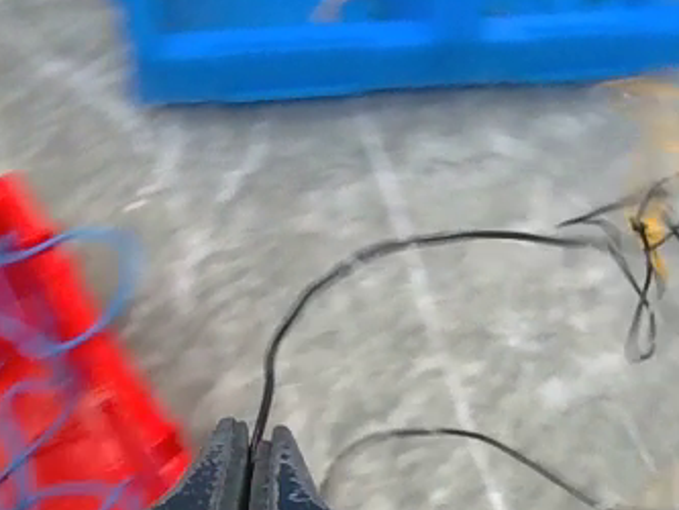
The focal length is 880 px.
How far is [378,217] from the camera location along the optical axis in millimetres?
440

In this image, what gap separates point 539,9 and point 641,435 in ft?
0.835

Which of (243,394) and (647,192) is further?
(647,192)

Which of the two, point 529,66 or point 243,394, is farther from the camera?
point 529,66

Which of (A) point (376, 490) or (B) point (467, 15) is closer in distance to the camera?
(A) point (376, 490)

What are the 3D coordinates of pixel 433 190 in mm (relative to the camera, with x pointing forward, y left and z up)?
(454, -47, 32)

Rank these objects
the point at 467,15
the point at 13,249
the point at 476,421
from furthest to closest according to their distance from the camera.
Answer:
1. the point at 467,15
2. the point at 476,421
3. the point at 13,249

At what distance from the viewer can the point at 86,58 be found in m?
0.458

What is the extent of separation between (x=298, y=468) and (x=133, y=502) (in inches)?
9.83

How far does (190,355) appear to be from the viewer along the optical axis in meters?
0.386

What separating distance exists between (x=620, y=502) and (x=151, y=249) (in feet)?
0.790

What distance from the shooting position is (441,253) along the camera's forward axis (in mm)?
435

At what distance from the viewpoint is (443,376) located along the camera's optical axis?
40.2 centimetres

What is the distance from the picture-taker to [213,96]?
427mm

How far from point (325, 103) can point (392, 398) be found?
0.166 metres

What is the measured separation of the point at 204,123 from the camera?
0.450 m

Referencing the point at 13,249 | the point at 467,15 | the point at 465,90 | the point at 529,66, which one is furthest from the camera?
the point at 465,90

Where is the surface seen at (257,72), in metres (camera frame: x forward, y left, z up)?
(0.420, 0.039, 0.084)

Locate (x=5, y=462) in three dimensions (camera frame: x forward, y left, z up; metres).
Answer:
(0.342, 0.135, -0.083)

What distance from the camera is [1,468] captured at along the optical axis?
1.115ft

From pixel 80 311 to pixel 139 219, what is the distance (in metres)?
0.118

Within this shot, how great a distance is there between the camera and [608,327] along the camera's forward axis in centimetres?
43.1

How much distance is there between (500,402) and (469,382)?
1.7 cm
